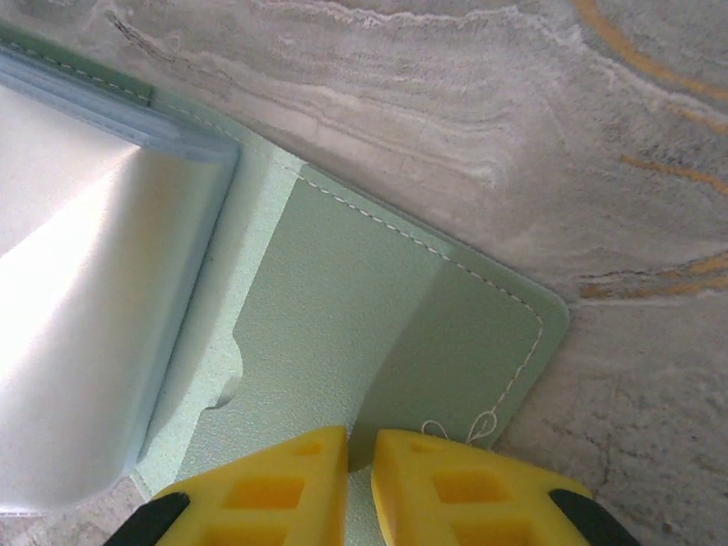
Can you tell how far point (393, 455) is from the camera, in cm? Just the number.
7.8
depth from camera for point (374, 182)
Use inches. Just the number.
3.5
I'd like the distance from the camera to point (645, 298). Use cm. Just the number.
7.2
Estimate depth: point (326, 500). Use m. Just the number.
0.063
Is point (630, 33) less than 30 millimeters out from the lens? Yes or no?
no
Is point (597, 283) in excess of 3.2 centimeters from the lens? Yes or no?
yes
